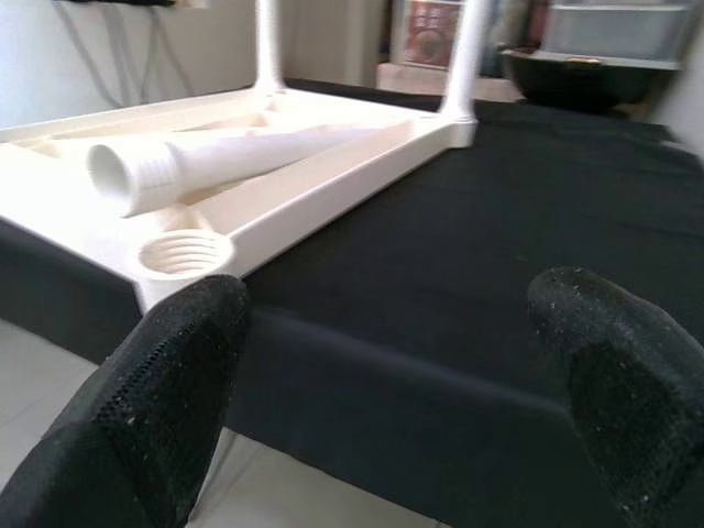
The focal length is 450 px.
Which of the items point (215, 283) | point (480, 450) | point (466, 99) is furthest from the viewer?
point (466, 99)

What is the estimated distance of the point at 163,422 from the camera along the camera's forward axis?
6.5 centimetres

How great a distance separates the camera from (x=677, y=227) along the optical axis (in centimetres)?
36.9

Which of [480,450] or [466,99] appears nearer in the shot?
[480,450]

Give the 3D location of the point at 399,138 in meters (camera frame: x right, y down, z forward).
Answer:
(0.050, -0.128, 0.460)

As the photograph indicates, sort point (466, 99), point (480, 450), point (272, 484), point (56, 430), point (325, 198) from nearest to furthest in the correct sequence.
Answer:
point (56, 430)
point (480, 450)
point (325, 198)
point (466, 99)
point (272, 484)

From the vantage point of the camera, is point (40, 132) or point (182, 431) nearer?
point (182, 431)

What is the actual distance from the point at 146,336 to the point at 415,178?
14.69 inches

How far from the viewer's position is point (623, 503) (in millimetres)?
69

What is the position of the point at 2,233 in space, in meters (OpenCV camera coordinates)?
(-0.197, -0.016, 0.251)

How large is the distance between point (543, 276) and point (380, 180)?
27.9cm

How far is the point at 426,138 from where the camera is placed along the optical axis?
45.0cm

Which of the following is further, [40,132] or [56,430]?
[40,132]

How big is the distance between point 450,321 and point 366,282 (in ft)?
0.172

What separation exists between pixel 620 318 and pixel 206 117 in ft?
1.728

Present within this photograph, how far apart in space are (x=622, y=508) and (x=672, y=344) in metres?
0.028

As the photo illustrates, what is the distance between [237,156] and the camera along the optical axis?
30.4cm

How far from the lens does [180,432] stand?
69 millimetres

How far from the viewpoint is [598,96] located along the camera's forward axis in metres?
0.970

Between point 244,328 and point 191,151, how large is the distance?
0.198 meters

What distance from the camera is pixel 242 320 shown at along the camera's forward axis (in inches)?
3.71

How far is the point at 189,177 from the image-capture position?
0.259 metres

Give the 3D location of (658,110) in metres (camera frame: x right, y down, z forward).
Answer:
(0.697, -0.343, 0.999)
